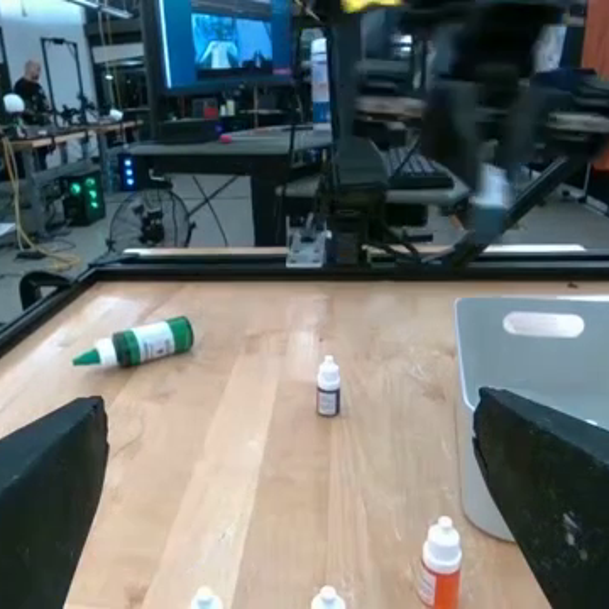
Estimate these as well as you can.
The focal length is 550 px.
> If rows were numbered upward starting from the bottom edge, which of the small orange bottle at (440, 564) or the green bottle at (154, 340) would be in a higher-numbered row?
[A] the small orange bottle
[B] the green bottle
[B] the green bottle
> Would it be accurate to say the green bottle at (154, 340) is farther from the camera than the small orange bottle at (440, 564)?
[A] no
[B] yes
[B] yes
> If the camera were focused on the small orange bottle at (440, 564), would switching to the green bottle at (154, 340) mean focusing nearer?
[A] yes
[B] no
[B] no
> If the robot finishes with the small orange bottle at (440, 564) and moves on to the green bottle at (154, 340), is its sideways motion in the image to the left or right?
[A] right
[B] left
[B] left
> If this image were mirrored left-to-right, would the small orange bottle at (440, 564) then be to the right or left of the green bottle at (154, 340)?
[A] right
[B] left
[B] left
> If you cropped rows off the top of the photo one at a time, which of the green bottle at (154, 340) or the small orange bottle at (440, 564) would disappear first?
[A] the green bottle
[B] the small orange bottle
[A] the green bottle
